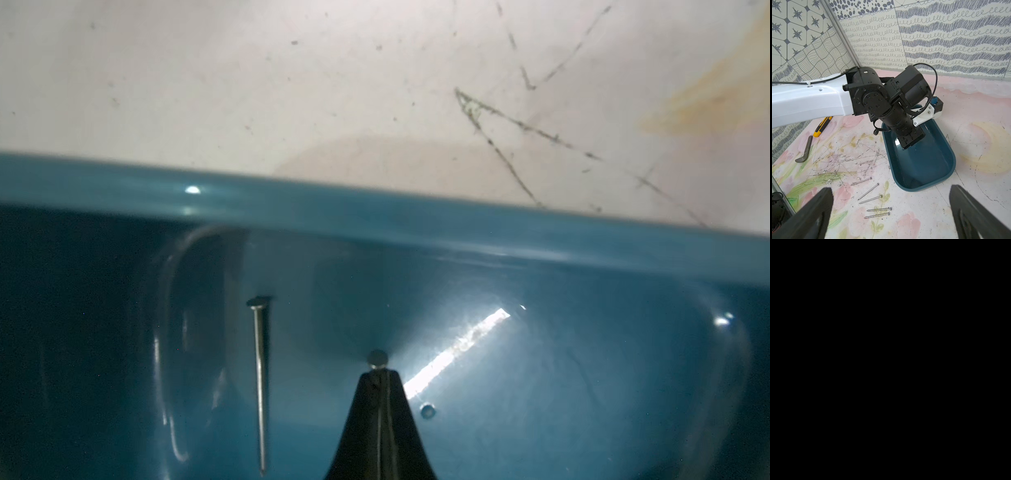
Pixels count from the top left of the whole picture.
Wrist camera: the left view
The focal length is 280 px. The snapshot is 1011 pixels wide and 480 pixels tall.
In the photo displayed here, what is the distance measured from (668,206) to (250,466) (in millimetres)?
186

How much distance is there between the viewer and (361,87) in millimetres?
89

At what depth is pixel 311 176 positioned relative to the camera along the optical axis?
0.311ft

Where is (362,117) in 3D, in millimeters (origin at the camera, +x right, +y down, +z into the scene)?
(-8, -39, 91)

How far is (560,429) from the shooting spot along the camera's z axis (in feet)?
0.375

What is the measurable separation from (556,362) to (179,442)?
150 mm

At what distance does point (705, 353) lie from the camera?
10.7 centimetres

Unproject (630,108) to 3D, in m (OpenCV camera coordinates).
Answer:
(0.081, -0.041, 0.092)

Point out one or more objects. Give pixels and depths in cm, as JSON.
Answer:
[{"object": "nail", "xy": [377, 358], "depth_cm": 10.6}]

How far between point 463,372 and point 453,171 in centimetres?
7.1

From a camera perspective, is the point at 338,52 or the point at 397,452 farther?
the point at 338,52

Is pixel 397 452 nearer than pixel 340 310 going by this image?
Yes

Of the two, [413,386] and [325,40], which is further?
[413,386]

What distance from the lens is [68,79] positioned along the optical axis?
8.8 cm

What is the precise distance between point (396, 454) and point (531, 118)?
3.92 inches

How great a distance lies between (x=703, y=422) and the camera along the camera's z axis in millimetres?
112

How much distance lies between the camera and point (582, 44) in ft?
0.289

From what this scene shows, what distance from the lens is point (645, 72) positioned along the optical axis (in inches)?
3.54
